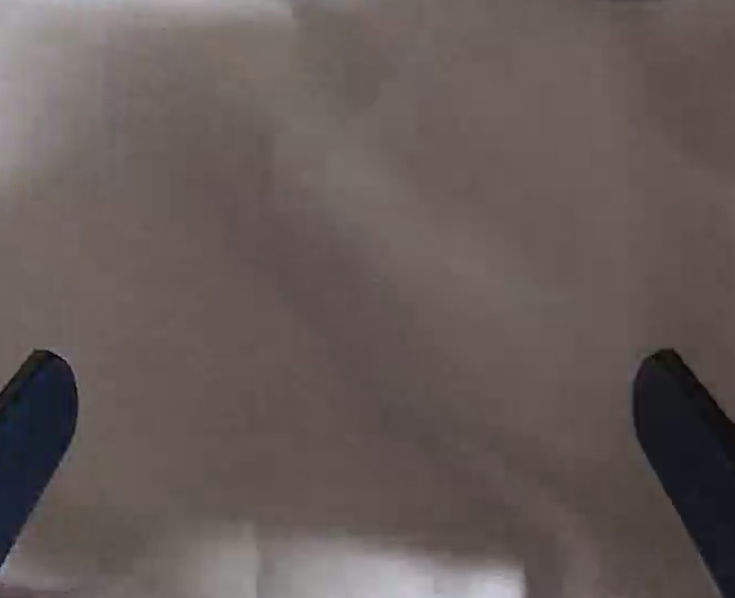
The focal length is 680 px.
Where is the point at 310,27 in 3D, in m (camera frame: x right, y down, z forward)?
(-0.014, -0.066, 0.156)

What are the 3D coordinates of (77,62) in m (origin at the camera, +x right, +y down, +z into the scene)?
(-0.068, -0.053, 0.142)

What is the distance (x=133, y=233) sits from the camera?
142mm

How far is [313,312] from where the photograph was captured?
146 mm

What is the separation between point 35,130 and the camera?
0.139 meters

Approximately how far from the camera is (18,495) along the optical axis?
0.289ft

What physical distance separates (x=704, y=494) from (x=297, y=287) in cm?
9.2

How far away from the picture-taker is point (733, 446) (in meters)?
0.083

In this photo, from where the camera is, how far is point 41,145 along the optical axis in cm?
13.9

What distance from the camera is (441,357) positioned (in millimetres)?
144

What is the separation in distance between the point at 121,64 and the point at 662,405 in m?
0.133

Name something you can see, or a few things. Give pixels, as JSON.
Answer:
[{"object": "white garment", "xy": [364, 196]}]

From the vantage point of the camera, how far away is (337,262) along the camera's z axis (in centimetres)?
14.6

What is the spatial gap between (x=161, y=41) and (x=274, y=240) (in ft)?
0.178
